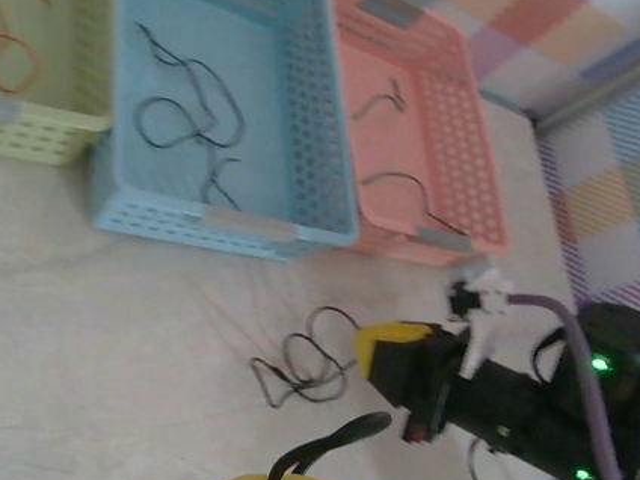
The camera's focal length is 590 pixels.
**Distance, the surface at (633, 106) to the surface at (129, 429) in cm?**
84.2

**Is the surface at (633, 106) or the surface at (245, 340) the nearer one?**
surface at (245, 340)

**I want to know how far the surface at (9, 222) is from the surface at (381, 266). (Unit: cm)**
36.1

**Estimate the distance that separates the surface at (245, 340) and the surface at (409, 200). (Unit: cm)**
28.7

